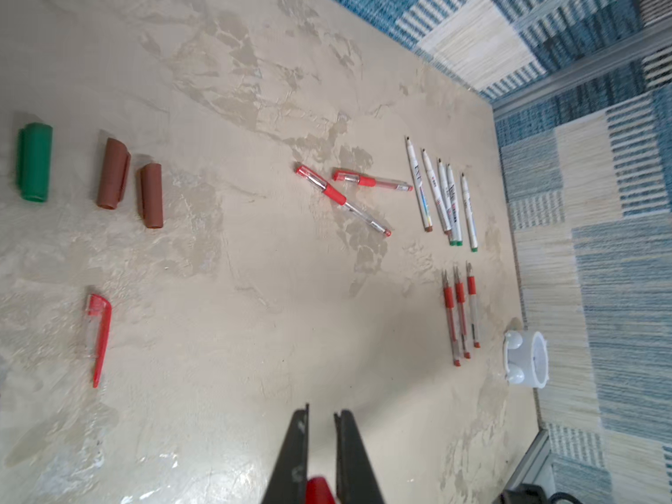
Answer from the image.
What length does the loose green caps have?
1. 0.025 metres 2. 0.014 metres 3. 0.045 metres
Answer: 3
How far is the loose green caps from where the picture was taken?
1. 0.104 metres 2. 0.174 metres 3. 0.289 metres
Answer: 2
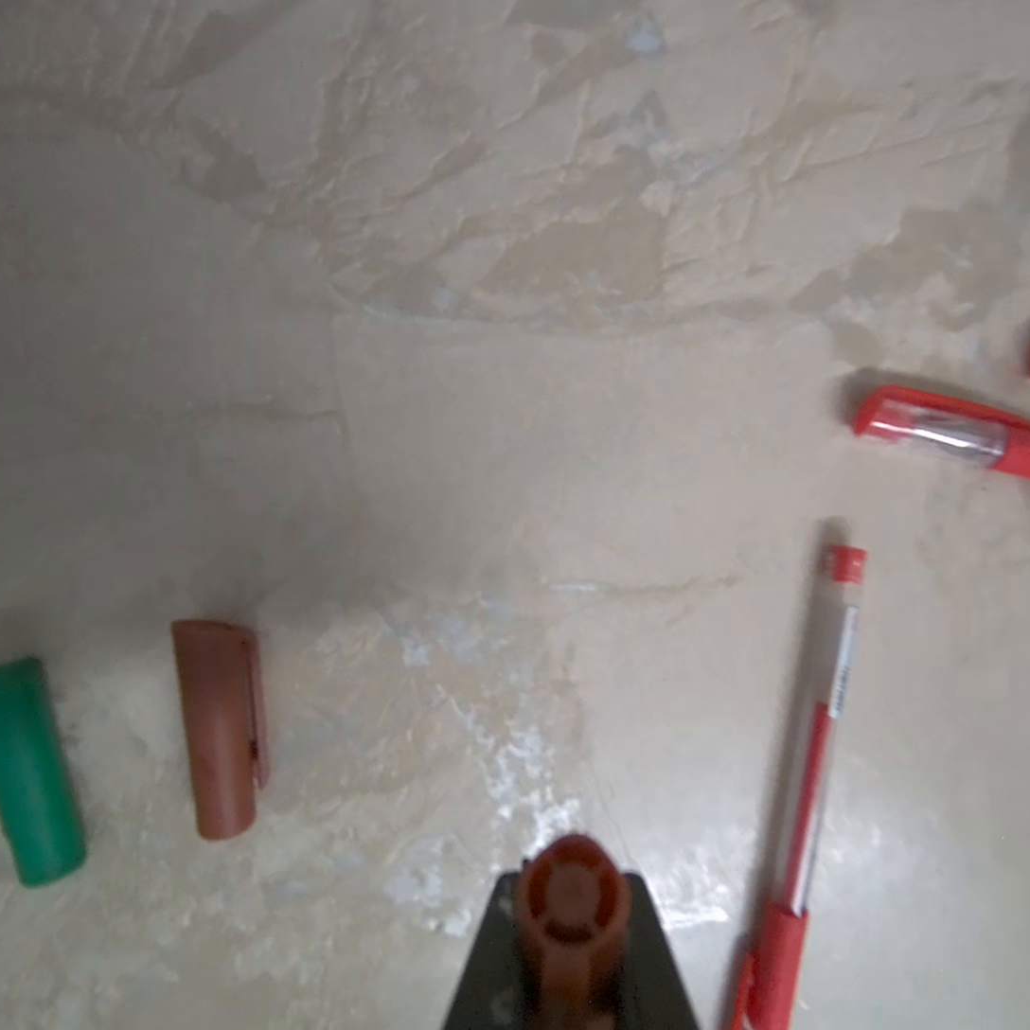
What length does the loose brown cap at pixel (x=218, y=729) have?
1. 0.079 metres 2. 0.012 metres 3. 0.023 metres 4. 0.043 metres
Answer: 4
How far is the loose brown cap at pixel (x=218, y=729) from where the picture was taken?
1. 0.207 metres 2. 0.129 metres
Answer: 2
